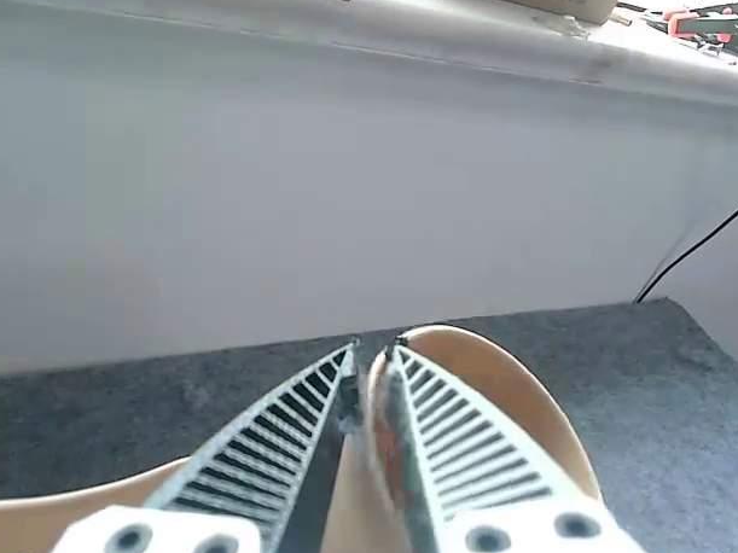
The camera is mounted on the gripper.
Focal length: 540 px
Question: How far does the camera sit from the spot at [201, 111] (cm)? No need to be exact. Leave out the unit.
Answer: 30

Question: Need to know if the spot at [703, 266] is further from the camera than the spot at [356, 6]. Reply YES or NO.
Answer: YES

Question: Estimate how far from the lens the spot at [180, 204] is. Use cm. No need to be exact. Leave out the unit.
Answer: 34

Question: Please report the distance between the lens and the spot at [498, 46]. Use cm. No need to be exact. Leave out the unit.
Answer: 31

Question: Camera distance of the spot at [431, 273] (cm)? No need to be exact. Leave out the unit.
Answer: 46

